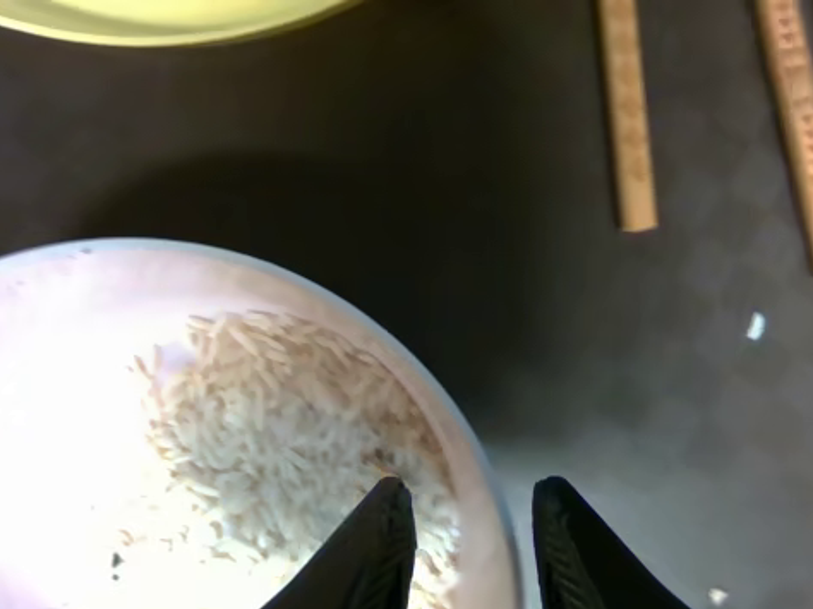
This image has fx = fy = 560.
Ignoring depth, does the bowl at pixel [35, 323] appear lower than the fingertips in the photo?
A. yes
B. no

B

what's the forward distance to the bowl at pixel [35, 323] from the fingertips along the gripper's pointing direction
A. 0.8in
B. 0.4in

A

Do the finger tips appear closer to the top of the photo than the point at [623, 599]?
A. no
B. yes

B

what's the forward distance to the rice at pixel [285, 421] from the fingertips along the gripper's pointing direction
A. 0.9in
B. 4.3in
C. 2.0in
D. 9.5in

A

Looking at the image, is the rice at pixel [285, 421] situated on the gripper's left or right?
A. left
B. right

A

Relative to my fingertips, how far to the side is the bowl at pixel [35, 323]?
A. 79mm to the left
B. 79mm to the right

A

